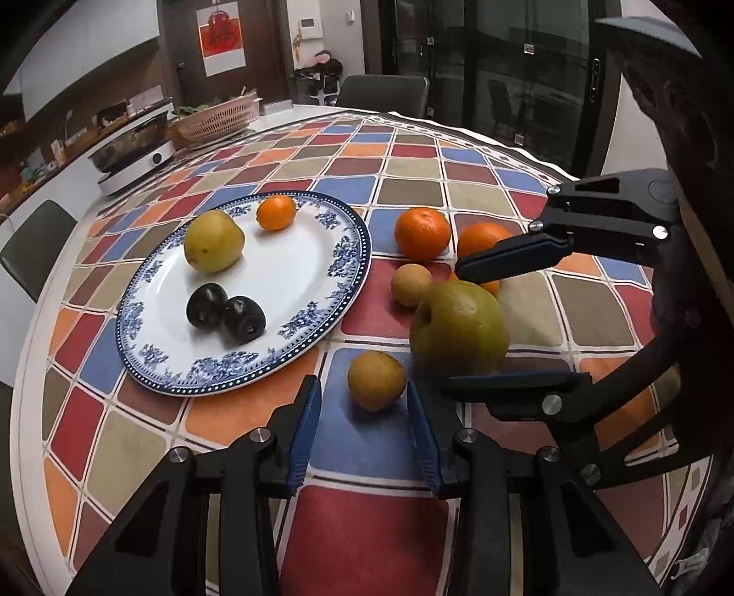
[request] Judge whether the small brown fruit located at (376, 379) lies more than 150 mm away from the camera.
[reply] No.
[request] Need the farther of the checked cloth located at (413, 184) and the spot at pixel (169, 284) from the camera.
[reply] The checked cloth located at (413, 184).
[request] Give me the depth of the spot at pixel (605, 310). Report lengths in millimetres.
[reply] 161 mm.
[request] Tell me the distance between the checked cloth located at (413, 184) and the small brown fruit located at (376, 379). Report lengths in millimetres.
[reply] 249 mm.
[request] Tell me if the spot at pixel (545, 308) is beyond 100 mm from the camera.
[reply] Yes.
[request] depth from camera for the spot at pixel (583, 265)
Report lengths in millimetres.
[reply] 195 mm.
